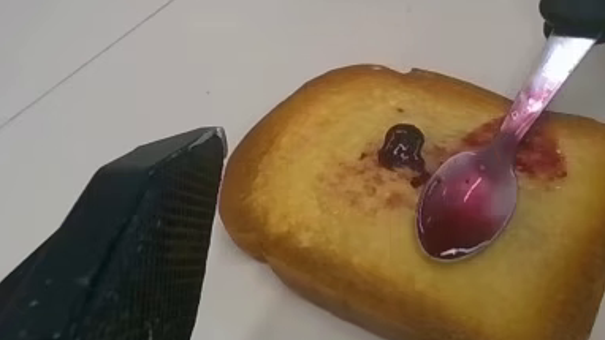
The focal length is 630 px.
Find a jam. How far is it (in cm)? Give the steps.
Pixel: (404, 147)
Edge pixels: (379, 153), (422, 153)
Size in the image = 422 − 379 = 43 px
True size ≈ 1.6 cm
Distance = focal length × true size ÷ size in the image = 630 × 1.6 ÷ 43 = 23.4 cm
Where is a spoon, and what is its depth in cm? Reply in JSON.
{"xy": [493, 168], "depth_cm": 20.5}
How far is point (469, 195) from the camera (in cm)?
19.7
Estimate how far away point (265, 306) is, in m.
0.209
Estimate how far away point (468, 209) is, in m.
0.195
